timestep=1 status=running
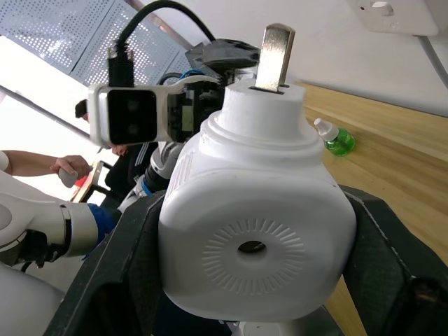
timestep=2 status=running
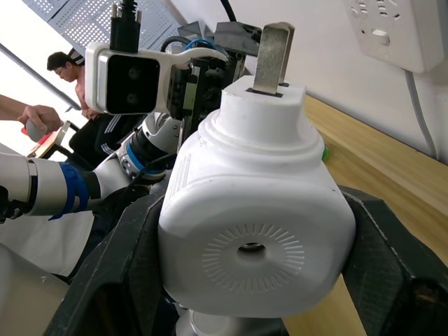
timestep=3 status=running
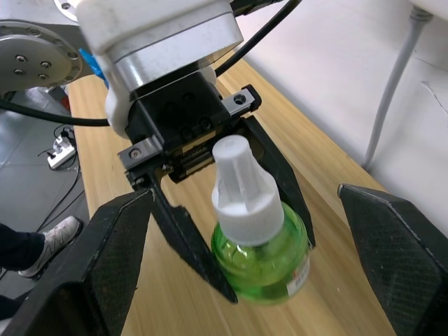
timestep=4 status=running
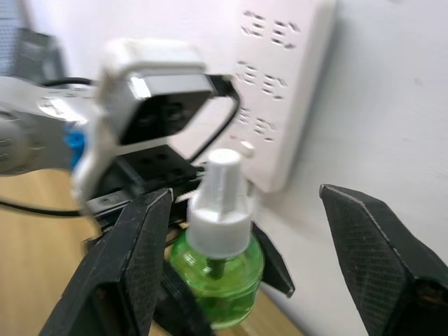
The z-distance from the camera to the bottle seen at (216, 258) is 123 millimetres.
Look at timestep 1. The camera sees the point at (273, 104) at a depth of 70 millimetres.
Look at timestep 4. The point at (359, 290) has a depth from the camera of 76 millimetres.
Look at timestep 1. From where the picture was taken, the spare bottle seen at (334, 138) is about 457 millimetres away.
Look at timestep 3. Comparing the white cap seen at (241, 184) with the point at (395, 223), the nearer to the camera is the point at (395, 223).
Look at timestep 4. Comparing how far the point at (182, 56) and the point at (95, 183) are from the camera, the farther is the point at (95, 183).
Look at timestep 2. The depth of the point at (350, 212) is 73 millimetres.
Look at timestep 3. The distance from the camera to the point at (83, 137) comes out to 468 millimetres.
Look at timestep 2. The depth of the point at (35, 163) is 320 millimetres.
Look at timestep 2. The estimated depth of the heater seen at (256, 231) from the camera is 74 millimetres.
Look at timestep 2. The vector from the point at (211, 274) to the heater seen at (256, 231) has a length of 22 millimetres.
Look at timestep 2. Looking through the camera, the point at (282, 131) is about 72 millimetres away.
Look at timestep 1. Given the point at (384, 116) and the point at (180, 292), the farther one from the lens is the point at (384, 116).
